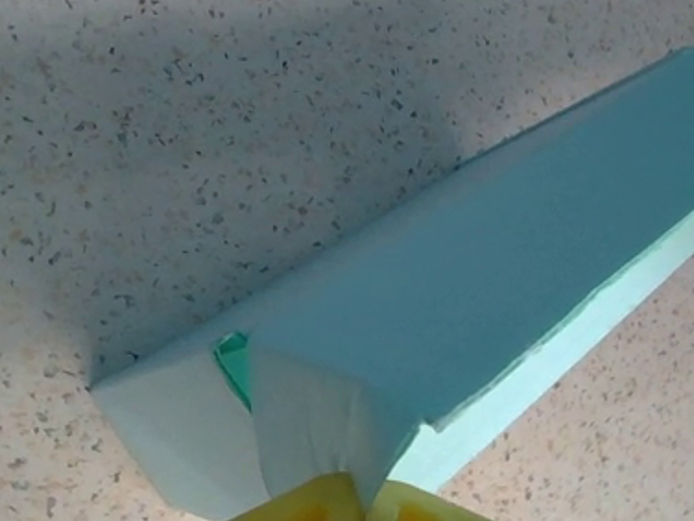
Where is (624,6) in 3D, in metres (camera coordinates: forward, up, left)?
(0.343, 0.122, -0.134)

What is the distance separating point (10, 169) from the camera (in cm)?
19.2

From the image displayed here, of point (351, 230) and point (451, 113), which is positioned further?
point (451, 113)

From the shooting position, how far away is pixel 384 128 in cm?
25.7

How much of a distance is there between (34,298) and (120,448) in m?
0.05

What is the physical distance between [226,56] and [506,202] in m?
0.13

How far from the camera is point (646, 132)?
0.503 feet

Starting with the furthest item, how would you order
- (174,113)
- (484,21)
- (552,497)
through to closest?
(484,21), (552,497), (174,113)

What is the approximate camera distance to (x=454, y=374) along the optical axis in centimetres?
9.6

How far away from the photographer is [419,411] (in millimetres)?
90

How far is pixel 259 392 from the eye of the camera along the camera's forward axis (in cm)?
11.4

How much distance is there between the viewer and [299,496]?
0.273ft

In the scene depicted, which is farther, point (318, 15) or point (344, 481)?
point (318, 15)

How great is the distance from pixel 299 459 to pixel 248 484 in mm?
34

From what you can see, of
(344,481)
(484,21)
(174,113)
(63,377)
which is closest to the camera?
(344,481)

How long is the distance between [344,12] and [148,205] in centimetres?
10.5

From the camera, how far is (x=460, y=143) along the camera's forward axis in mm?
273

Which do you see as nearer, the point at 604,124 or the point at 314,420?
the point at 314,420

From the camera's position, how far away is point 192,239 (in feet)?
0.70

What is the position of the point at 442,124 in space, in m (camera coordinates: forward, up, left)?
(0.270, 0.051, -0.036)

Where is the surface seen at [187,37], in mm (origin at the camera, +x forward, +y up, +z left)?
(225, 70, 50)

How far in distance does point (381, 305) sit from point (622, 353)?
0.21 meters

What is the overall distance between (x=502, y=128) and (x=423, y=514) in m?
0.23
